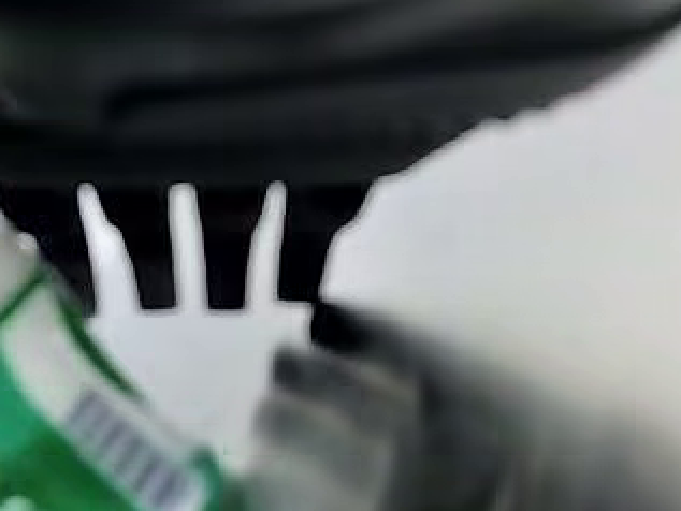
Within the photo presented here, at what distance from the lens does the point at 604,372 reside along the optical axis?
136mm

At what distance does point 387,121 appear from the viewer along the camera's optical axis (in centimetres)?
7.5

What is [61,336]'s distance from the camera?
0.13 metres

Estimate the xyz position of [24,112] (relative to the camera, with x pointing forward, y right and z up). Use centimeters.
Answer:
(6.4, -3.3, 1.5)

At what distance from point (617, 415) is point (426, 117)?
3.19 inches

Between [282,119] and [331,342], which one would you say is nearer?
[282,119]

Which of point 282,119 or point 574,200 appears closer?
point 282,119

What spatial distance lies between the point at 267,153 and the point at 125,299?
0.13m

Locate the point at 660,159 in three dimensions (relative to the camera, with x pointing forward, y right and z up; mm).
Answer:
(168, 72, 21)

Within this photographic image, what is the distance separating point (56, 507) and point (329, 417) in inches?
2.99

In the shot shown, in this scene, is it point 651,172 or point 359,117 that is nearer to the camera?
point 359,117

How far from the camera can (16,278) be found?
0.404 feet

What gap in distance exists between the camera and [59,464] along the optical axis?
0.389ft

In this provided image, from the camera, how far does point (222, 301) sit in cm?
15.2

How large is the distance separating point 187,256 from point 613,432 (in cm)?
10.8

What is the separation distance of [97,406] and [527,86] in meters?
0.10

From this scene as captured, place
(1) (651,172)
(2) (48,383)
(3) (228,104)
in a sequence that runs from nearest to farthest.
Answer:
(3) (228,104) → (2) (48,383) → (1) (651,172)

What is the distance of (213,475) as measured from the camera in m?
0.14

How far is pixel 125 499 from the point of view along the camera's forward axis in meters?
0.12

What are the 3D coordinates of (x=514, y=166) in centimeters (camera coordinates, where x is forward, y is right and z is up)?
(19.6, 4.7, 2.4)

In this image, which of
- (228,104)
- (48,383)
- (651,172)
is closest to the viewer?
(228,104)

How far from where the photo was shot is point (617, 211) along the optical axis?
165 mm
